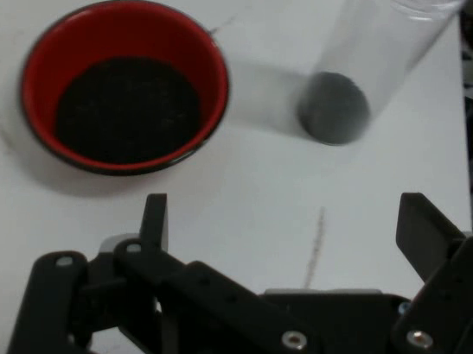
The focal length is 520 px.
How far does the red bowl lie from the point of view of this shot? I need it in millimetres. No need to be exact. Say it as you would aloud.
four hundred nineteen millimetres

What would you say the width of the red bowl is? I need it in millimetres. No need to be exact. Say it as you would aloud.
one hundred fifty millimetres

